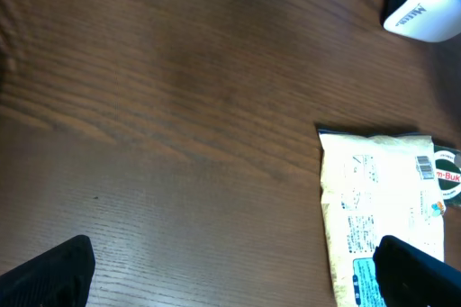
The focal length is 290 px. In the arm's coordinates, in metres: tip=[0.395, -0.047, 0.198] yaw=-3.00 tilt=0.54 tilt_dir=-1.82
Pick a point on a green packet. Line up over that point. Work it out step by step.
Green packet: at (452, 159)
Going straight down, the gripper lands at: (185, 190)
Error right in the picture ≈ 0.297 m
Error up in the picture ≈ 0.033 m
Picture right, in the arm's axes = (cos(yaw), sin(yaw)) = (cos(-3.00), sin(-3.00)) = (-0.990, -0.141)
Picture up, in the arm's axes = (-sin(yaw), cos(yaw)) = (0.141, -0.990)
Move = error right · picture right + error up · picture up = 0.297 · (-0.990, -0.141) + 0.033 · (0.141, -0.990) = (-0.289, -0.075) m
New position = tip + move = (0.395, -0.047) + (-0.289, -0.075) = (0.106, -0.122) m
Length of the move = √((-0.289)² + (-0.075)²) = 0.299 m
Lined up before moving (within 0.02 m)? 0.299 ≥ 0.02, so no
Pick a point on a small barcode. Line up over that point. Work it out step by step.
Small barcode: at (424, 164)
Going straight down, the gripper lands at: (185, 190)
Error right in the picture ≈ 0.238 m
Error up in the picture ≈ 0.029 m
Picture right, in the arm's axes = (cos(yaw), sin(yaw)) = (cos(-3.00), sin(-3.00)) = (-0.990, -0.141)
Picture up, in the arm's axes = (-sin(yaw), cos(yaw)) = (0.141, -0.990)
Move = error right · picture right + error up · picture up = 0.238 · (-0.990, -0.141) + 0.029 · (0.141, -0.990) = (-0.232, -0.062) m
New position = tip + move = (0.395, -0.047) + (-0.232, -0.062) = (0.163, -0.109) m
Length of the move = √((-0.232)² + (-0.062)²) = 0.240 m
Lined up before moving (within 0.02 m)? 0.240 ≥ 0.02, so no
